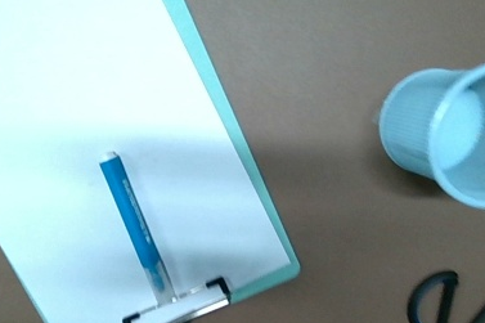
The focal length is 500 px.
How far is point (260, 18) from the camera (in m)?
0.373
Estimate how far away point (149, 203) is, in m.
0.406
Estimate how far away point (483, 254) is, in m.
0.419
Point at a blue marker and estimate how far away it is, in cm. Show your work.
Position in the image: (113, 171)
Opposite edges: (107, 155), (168, 302)
Span in pixels = √((168 − 107)² + (302 − 155)²) = 159 px
Physical span ≈ 13.3 cm
Depth = focal length × physical span / span in pixels = 500 × 13.3 / 159 = 41.8 cm
